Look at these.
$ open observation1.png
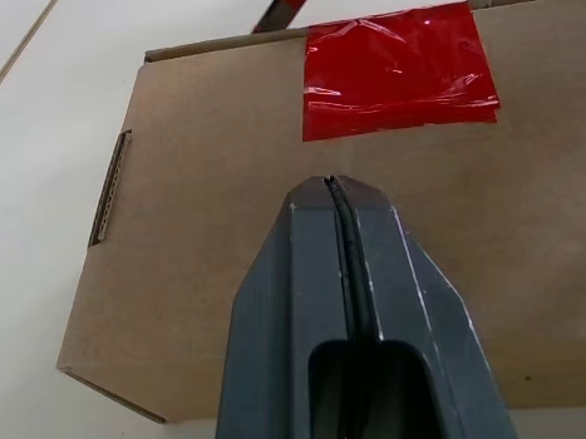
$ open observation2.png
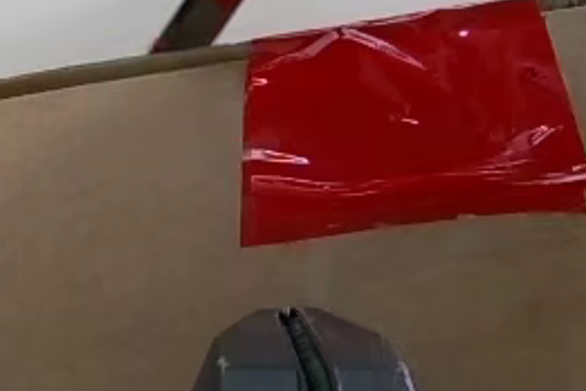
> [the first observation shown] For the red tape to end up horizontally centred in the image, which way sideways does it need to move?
left
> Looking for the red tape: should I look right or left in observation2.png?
right
